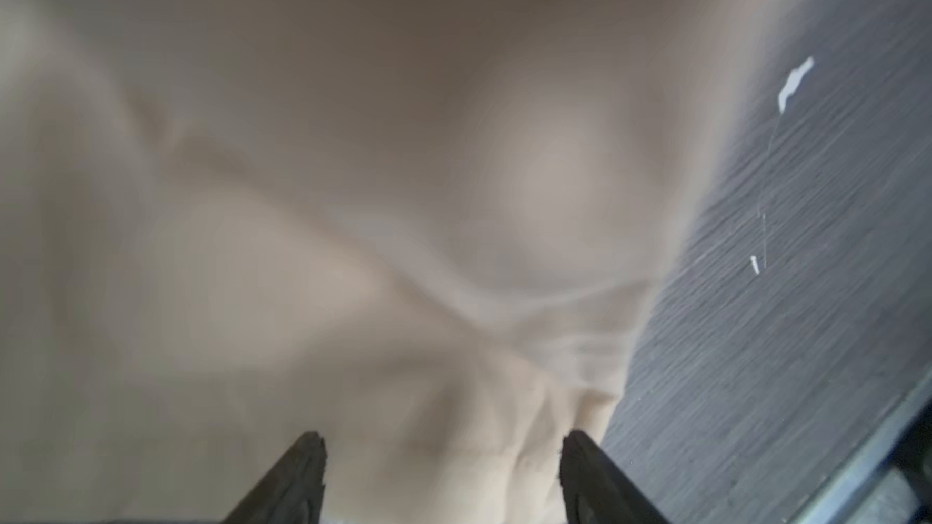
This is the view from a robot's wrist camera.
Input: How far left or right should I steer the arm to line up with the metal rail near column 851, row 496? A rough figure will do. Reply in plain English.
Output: My estimate is 20 centimetres to the right.
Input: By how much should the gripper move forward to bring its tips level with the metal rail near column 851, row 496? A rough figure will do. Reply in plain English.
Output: The metal rail near column 851, row 496: 4 centimetres.
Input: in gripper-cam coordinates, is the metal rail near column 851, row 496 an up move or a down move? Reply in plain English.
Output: Shift down, then it points at the metal rail near column 851, row 496.
